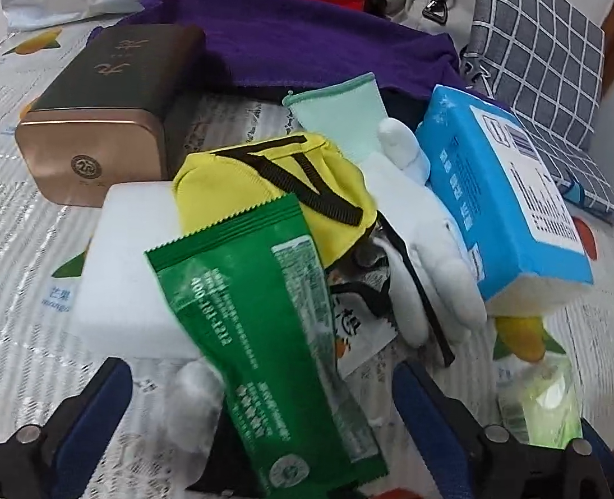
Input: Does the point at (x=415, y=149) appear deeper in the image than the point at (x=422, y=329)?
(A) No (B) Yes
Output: (B) Yes
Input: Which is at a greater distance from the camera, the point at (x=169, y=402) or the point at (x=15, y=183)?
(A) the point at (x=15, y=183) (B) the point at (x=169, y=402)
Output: (A) the point at (x=15, y=183)
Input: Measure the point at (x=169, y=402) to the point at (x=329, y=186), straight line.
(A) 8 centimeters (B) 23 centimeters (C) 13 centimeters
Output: (C) 13 centimeters
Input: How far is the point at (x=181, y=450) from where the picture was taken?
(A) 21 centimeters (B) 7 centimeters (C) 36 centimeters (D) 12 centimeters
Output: (D) 12 centimeters
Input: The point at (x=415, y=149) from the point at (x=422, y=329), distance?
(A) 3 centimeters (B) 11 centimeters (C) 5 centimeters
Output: (B) 11 centimeters
